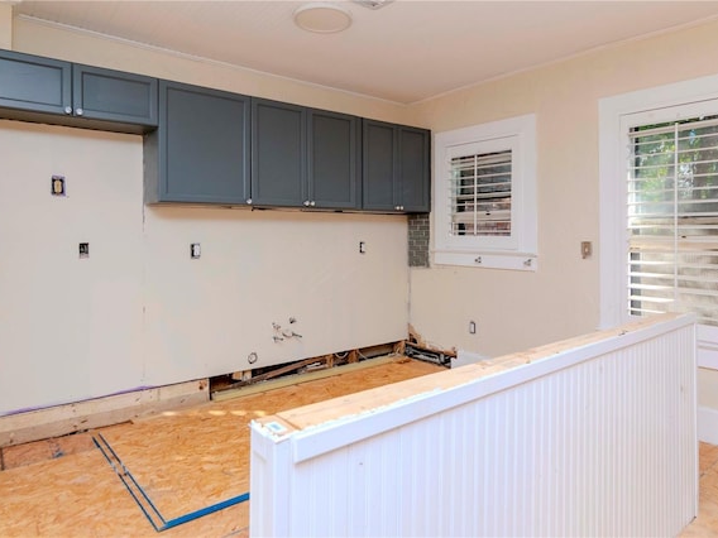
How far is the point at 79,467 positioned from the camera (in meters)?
2.62

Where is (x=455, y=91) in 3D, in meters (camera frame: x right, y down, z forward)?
(0.91, -1.67, 4.46)

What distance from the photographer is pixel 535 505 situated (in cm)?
140

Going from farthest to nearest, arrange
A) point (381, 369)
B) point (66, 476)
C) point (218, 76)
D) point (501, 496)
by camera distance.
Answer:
1. point (381, 369)
2. point (218, 76)
3. point (66, 476)
4. point (501, 496)

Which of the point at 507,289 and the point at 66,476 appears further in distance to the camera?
the point at 507,289

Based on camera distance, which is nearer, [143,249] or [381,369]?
[143,249]

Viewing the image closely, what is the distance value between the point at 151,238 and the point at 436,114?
292cm

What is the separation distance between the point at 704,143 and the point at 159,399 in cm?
406

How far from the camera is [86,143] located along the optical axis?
313 cm

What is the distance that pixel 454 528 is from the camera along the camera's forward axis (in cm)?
116

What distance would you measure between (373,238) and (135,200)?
2.23 metres

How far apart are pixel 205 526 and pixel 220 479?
0.38 metres

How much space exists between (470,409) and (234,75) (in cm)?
346

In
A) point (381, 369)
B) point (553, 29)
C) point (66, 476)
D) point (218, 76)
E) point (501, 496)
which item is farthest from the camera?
point (381, 369)

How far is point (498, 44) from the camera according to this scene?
3371mm

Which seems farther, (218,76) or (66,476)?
(218,76)

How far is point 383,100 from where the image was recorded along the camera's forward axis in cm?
473

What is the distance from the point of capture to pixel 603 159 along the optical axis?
3.47 m

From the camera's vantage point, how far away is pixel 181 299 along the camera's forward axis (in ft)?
11.7

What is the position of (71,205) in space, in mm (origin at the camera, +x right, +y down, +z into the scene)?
(-1888, -419, 3084)

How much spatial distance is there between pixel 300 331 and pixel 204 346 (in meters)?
0.88

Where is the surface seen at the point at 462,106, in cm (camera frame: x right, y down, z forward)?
(96, -152, 444)

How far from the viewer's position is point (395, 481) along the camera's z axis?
1.03 meters
